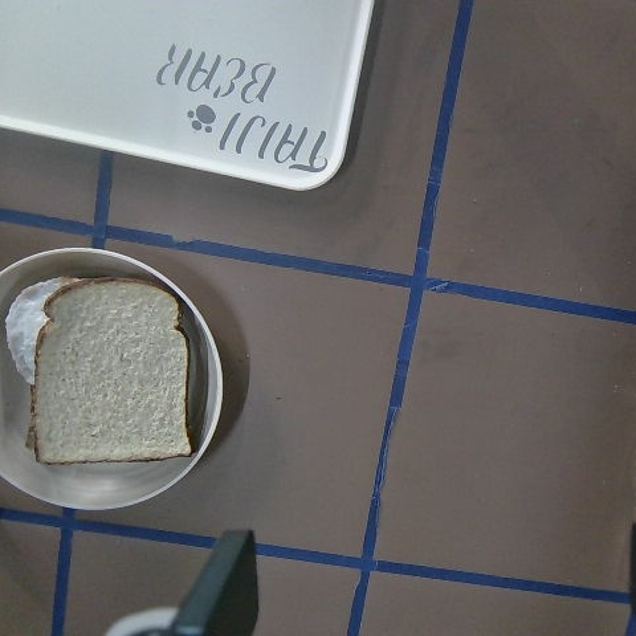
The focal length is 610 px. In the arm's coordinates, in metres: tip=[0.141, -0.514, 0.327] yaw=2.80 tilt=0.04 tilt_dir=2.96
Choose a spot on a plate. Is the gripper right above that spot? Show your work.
Plate: pixel (86, 486)
Where the gripper would land: (395, 356)
Gap right in the picture ≈ -0.245 m
Gap up in the picture ≈ -0.097 m
Picture right, in the arm's axes = (cos(yaw), sin(yaw)) = (cos(2.80), sin(2.80)) = (-0.942, 0.335)
Picture up, in the arm's axes = (-sin(yaw), cos(yaw)) = (-0.335, -0.942)
Move = gap right × picture right + gap up × picture up = -0.245 × (-0.942, 0.335) + (-0.097) × (-0.335, -0.942) = (0.263, 0.009) m
Goal = tip + move = (0.141, -0.514) + (0.263, 0.009) = (0.404, -0.505) m
Length of the move = √(0.263² + 0.009²) = 0.263 m
Lined up (within 0.02 m)? 0.263 ≥ 0.02, so no
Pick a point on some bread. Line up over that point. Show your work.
Bread: pixel (109, 391)
Where the gripper would land: (395, 356)
Gap right in the picture ≈ -0.210 m
Gap up in the picture ≈ -0.015 m
Picture right, in the arm's axes = (cos(yaw), sin(yaw)) = (cos(2.80), sin(2.80)) = (-0.942, 0.335)
Picture up, in the arm's axes = (-sin(yaw), cos(yaw)) = (-0.335, -0.942)
Move = gap right × picture right + gap up × picture up = -0.210 × (-0.942, 0.335) + (-0.015) × (-0.335, -0.942) = (0.203, -0.056) m
Goal = tip + move = (0.141, -0.514) + (0.203, -0.056) = (0.344, -0.570) m
Length of the move = √(0.203² + (-0.056)²) = 0.211 m
Lined up before the move (within 0.02 m)? 0.211 ≥ 0.02, so no
